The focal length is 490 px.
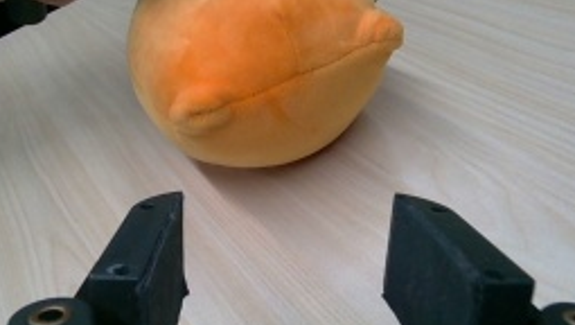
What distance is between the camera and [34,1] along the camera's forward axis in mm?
284

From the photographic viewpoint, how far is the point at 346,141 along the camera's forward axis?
0.910 feet

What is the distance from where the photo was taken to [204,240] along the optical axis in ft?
0.797

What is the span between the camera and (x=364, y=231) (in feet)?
0.750

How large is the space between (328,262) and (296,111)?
69 mm

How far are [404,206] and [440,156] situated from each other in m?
0.167

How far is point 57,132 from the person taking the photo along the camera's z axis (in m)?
0.348

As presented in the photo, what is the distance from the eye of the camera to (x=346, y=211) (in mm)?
240

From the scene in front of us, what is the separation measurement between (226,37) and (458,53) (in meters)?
0.172

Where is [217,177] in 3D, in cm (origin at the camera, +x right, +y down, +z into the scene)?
(-4.0, 0.8, 27.6)

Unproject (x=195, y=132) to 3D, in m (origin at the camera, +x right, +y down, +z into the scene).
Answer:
(-0.041, -0.013, 0.213)

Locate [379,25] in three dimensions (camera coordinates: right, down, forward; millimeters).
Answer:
(39, -59, 221)

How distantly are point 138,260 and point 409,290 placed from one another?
4.9cm

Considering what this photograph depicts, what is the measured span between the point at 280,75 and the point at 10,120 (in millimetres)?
273

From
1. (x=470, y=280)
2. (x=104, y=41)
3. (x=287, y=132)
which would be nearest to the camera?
(x=470, y=280)

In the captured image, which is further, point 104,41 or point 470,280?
point 104,41

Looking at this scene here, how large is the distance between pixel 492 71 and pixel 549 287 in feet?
0.479

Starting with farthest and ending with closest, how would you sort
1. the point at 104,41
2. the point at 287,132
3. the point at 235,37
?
the point at 104,41 → the point at 287,132 → the point at 235,37

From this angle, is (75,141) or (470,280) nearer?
(470,280)

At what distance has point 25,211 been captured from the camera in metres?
0.287

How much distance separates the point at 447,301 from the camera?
0.079 meters

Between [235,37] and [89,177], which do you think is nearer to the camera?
[235,37]

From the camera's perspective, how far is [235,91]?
0.681 ft
